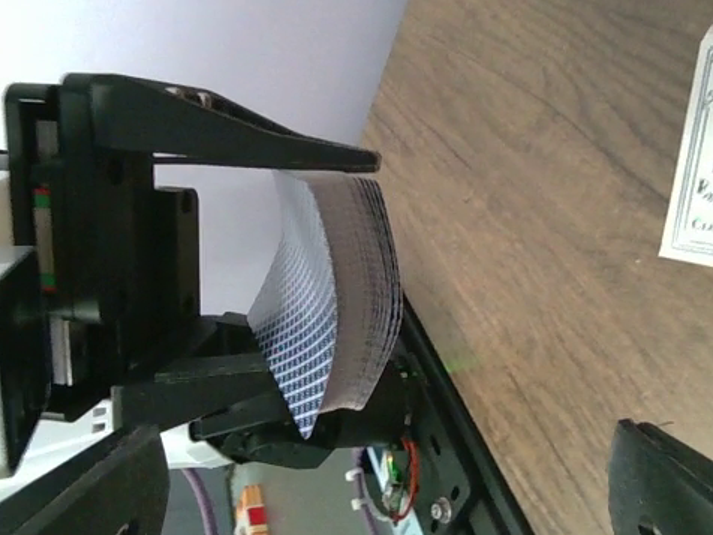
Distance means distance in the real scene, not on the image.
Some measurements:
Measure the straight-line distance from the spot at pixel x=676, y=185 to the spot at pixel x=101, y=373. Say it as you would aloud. Twenty-two centimetres.
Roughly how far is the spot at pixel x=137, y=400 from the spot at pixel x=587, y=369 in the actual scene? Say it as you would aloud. Twenty-one centimetres.
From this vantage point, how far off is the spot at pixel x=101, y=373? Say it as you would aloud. Nineteen centimetres.
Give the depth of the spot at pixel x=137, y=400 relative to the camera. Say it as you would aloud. Eighteen centimetres.
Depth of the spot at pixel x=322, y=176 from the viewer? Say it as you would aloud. Fourteen centimetres.
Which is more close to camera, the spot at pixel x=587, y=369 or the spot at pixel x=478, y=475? The spot at pixel x=587, y=369.
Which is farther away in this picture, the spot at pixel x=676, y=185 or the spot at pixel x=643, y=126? The spot at pixel x=643, y=126.
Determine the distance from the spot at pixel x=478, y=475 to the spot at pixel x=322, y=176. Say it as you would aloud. Twenty-eight centimetres.
